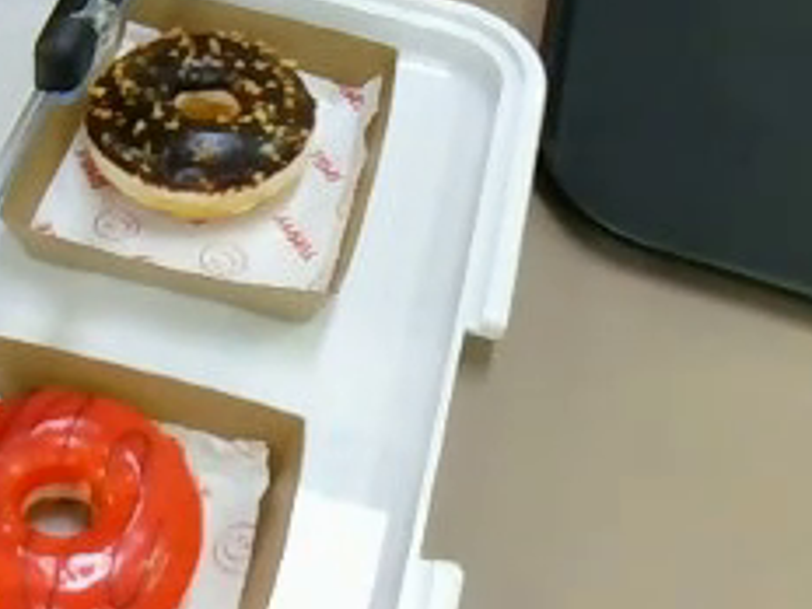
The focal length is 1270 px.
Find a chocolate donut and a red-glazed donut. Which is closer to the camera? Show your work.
Chocolate donut: at (201, 117), depth: about 50.2 cm
Red-glazed donut: at (85, 593), depth: about 37.8 cm
Comparison: 37.8 < 50.2
Closer: red-glazed donut
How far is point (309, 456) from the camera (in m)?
0.452
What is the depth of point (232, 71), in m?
0.514
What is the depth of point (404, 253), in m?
0.509
